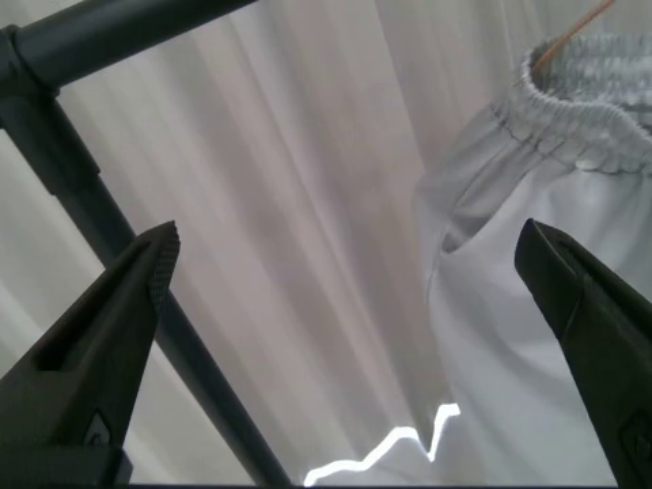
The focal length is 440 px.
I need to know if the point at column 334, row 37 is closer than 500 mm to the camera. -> no
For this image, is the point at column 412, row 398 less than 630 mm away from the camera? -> no
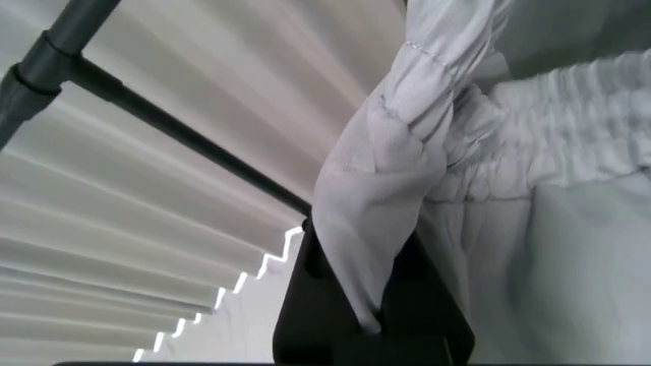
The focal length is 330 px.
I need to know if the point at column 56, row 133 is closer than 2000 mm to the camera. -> yes
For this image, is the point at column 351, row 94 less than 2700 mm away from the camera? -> yes
